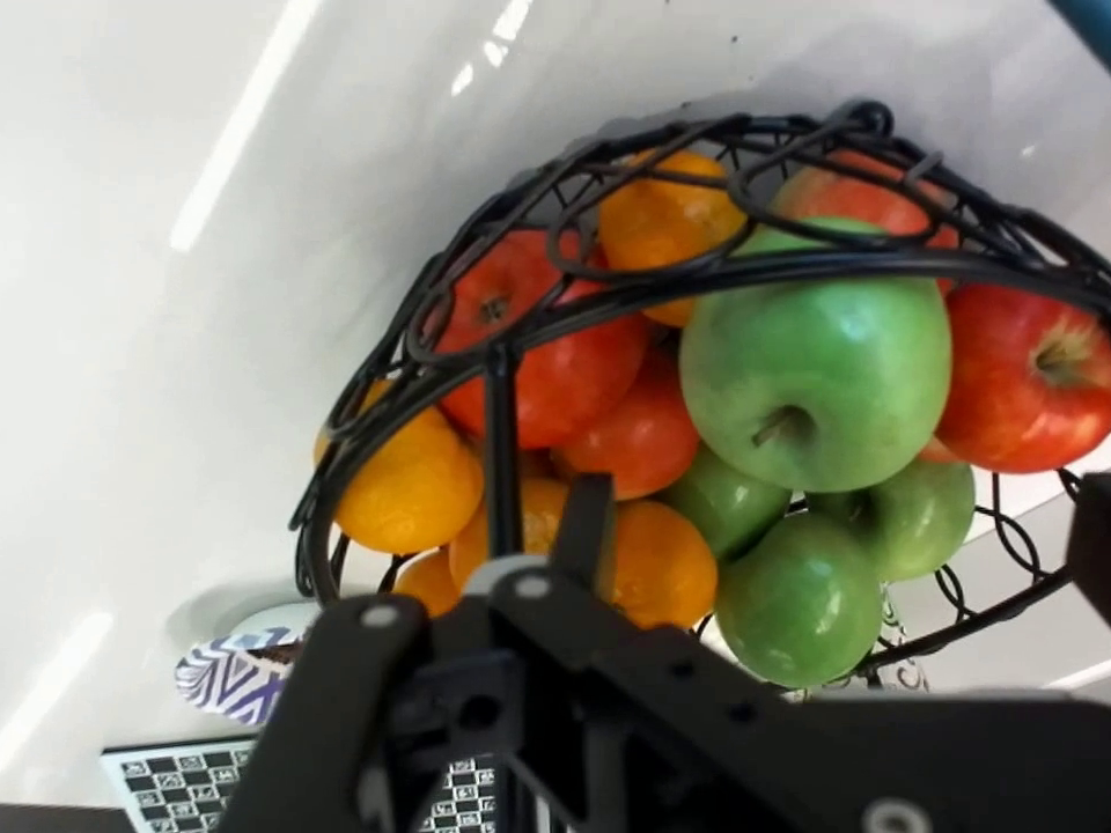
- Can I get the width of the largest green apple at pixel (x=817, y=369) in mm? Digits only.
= 66
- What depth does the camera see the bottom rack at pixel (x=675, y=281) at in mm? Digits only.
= 188
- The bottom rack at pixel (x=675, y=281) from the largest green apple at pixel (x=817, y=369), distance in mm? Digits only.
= 40
